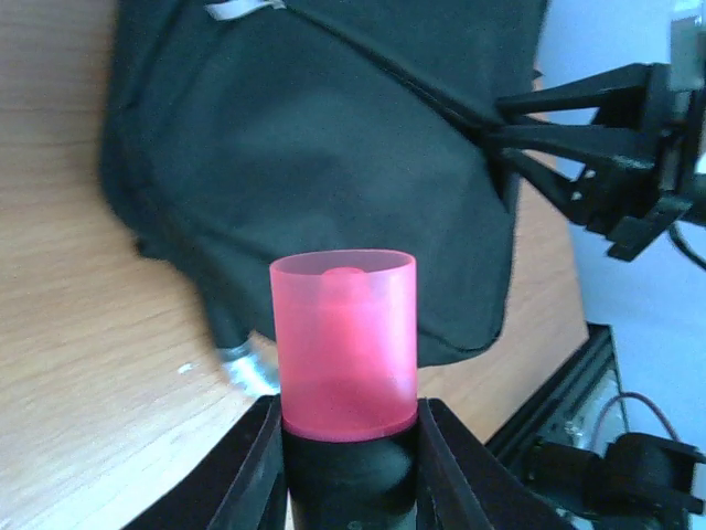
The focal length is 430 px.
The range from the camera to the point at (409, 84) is 22.5 centimetres.
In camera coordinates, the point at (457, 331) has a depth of 27.3 centimetres.
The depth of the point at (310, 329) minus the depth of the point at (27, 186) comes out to -11.3 centimetres.
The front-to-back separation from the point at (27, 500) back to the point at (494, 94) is 9.2 centimetres.
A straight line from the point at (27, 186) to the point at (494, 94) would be 26.4 centimetres long.
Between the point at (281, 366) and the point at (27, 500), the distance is 17.8 centimetres.
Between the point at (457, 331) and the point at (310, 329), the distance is 21.0 centimetres.
